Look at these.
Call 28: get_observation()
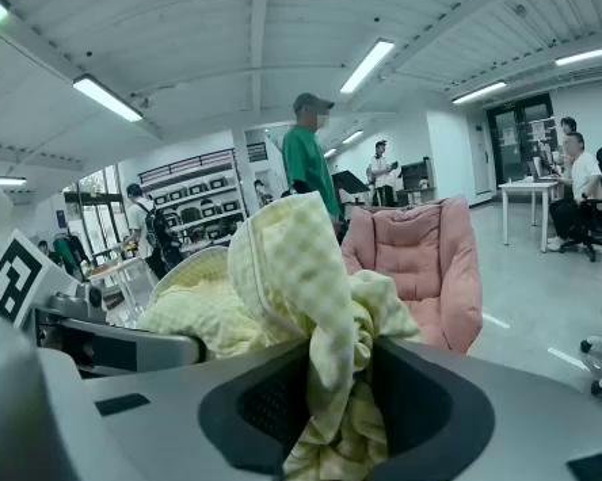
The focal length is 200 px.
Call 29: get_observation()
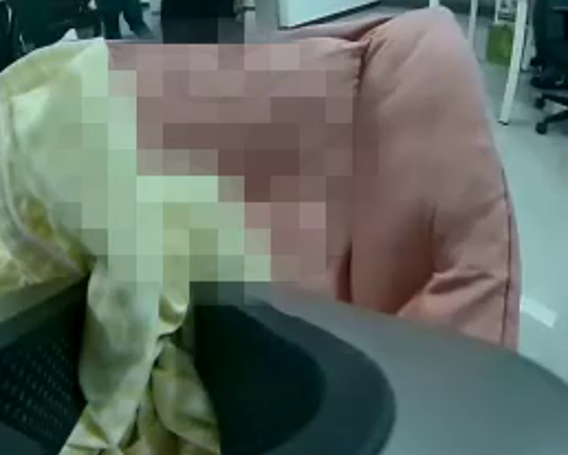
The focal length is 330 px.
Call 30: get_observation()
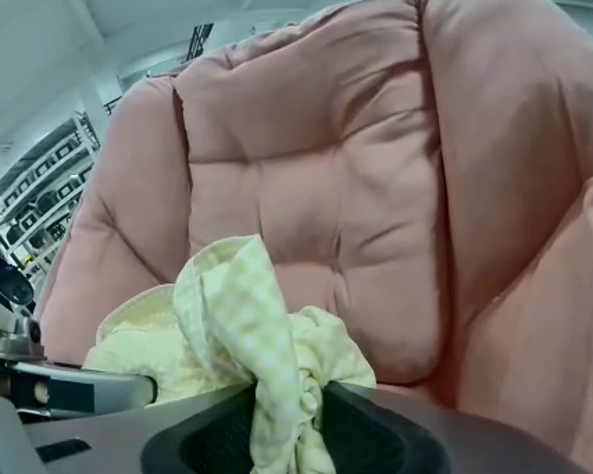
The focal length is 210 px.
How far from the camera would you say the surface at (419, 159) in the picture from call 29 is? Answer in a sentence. The picture puts the surface at (419, 159) in the picture from call 29 at a depth of 0.39 m.
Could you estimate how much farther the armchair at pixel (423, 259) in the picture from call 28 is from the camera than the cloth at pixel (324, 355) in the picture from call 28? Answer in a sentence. With the cloth at pixel (324, 355) in the picture from call 28 set to zero depth, the armchair at pixel (423, 259) in the picture from call 28 sits at 0.78 m.
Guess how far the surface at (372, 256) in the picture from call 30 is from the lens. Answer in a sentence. Looking through the camera, the surface at (372, 256) in the picture from call 30 is about 0.20 m away.
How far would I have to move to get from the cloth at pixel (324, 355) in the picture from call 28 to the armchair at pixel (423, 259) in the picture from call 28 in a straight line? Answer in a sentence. The segment joining the cloth at pixel (324, 355) in the picture from call 28 and the armchair at pixel (423, 259) in the picture from call 28 has a length of 0.98 m.
